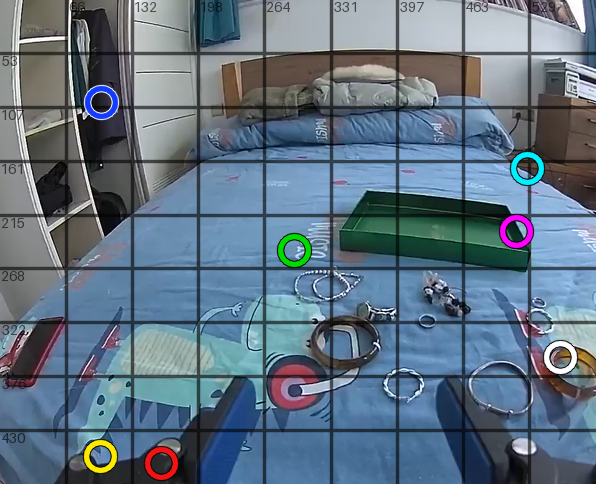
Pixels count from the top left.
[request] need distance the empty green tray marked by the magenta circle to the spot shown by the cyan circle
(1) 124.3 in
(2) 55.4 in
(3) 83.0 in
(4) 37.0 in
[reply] (2) 55.4 in
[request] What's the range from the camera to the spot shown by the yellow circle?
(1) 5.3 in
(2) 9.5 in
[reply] (2) 9.5 in
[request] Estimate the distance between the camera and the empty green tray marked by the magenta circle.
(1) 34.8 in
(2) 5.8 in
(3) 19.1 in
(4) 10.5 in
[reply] (3) 19.1 in
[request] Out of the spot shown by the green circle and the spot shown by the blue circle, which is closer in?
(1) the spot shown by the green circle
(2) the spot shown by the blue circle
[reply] (1) the spot shown by the green circle
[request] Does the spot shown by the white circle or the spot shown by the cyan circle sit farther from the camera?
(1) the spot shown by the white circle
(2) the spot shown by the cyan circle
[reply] (2) the spot shown by the cyan circle
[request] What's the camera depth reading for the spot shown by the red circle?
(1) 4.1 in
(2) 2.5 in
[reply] (2) 2.5 in
